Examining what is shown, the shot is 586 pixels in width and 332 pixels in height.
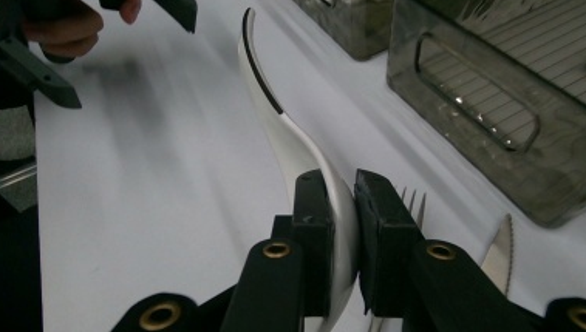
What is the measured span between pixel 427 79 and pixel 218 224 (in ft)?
0.517

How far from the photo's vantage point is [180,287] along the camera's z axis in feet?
0.626

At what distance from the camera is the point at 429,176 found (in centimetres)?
20.3

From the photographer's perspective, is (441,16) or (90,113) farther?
(90,113)

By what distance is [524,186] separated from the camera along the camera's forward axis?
6.70 inches

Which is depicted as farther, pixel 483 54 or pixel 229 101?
pixel 229 101

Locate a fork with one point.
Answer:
(412, 198)

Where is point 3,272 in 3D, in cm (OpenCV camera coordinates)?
(-23.7, 8.8, 28.3)

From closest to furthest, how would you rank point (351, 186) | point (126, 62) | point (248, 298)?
point (248, 298) < point (351, 186) < point (126, 62)

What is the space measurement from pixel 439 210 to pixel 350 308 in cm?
7.5

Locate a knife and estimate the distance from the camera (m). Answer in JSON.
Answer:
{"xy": [497, 254], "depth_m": 0.168}

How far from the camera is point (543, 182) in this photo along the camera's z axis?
159 millimetres

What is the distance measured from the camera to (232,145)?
245 mm

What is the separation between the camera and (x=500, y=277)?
0.161 metres

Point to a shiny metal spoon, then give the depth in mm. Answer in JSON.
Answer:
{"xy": [288, 141], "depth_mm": 103}

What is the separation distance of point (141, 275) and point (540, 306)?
0.694 feet

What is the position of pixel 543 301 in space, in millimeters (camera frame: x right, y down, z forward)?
(120, 65, 154)

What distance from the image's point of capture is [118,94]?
0.302 metres

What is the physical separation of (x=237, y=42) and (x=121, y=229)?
0.193 meters

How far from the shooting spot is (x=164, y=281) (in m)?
0.194
